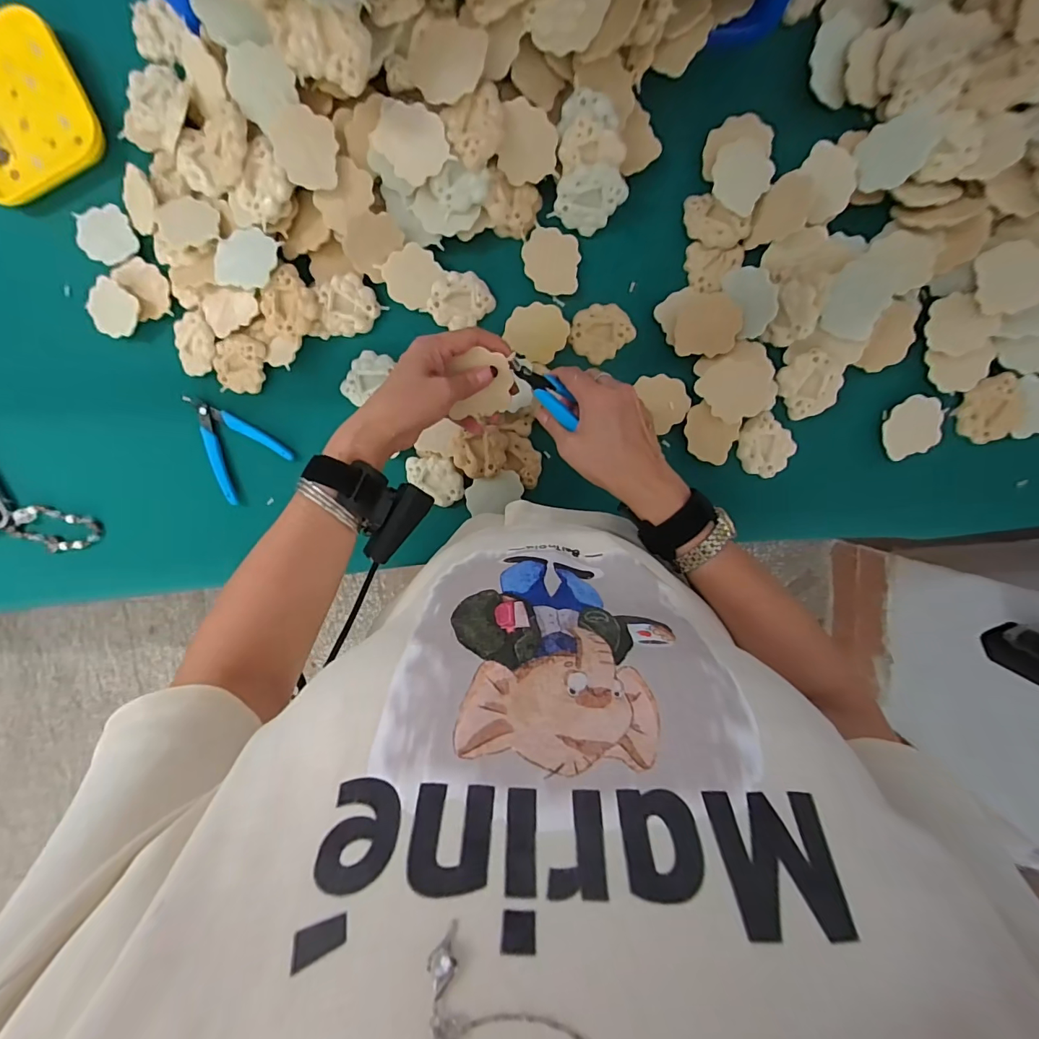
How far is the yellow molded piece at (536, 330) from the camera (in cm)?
47.7
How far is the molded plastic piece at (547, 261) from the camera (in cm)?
46.8
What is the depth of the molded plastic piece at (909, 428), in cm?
46.7
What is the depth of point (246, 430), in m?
0.504
